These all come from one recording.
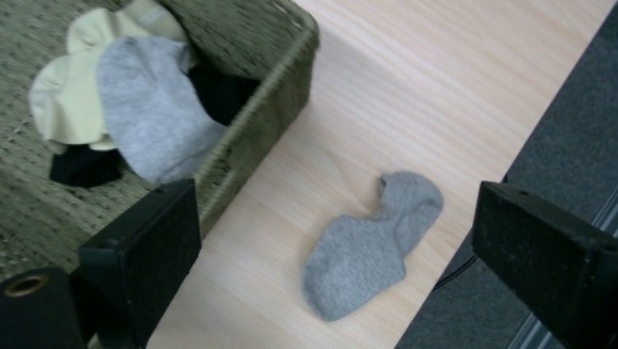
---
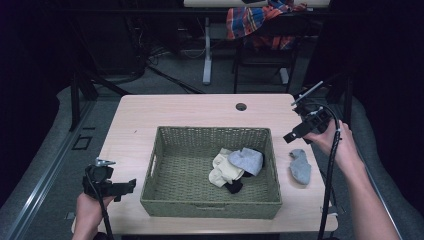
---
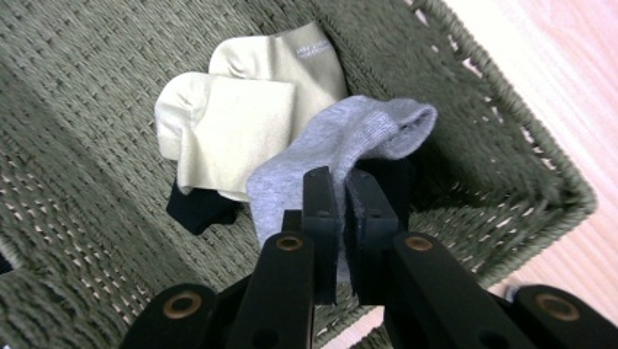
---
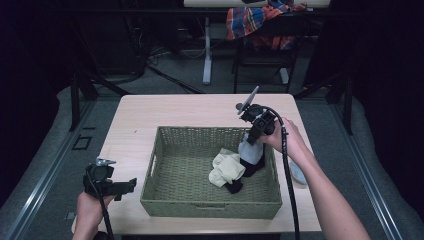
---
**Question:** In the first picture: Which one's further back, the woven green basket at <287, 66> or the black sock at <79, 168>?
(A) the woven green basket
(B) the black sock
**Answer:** B

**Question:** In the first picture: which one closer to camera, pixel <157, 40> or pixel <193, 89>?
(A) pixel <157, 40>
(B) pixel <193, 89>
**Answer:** B

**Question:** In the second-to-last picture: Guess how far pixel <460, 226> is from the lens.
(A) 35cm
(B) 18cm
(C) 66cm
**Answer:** B

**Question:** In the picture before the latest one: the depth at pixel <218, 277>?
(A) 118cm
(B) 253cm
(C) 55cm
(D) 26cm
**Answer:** D

